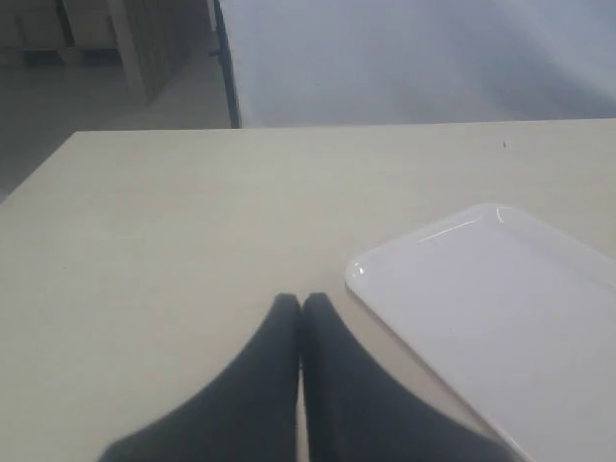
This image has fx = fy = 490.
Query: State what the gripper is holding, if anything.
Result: The gripper doesn't appear to be holding anything.
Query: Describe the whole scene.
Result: A pale, light-coloured tabletop fills most of the view, with a white, shallow tray-like object on its right side, partly cut off by the frame. Dark gripper fingers reach in from the bottom centre. Behind the table there is a plain pale surface, with a dimmer grey area at the upper left.
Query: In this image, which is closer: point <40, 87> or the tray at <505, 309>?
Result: the tray at <505, 309>
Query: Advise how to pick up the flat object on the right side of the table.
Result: Grasp it by its raised rim and keep it level while lifting.
